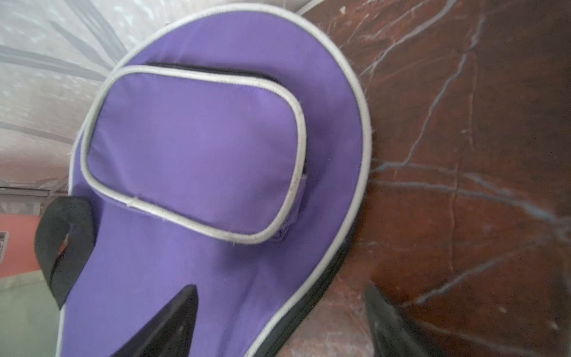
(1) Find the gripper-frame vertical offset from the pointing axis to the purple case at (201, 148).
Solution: 5.2 centimeters up
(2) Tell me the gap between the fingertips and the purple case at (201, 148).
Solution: Around 8.1 centimeters
